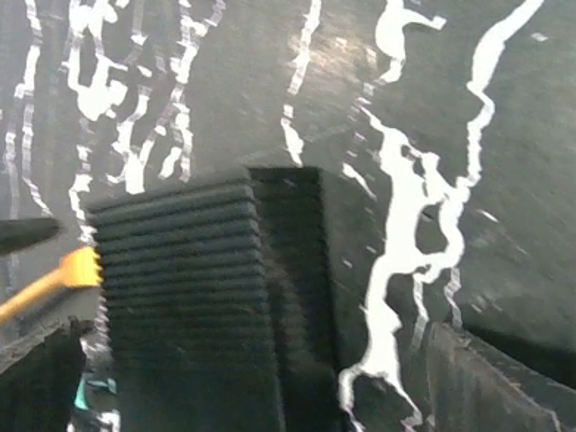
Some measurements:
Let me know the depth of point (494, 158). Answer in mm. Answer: Approximately 143 mm.
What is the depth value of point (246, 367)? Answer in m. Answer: Estimated at 0.154 m.
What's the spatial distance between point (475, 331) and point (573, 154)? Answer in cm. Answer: Estimated: 4.5 cm.
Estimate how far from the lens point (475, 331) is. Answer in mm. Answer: Depth: 147 mm.
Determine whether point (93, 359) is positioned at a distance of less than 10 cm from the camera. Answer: no
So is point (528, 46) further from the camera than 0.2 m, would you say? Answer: no
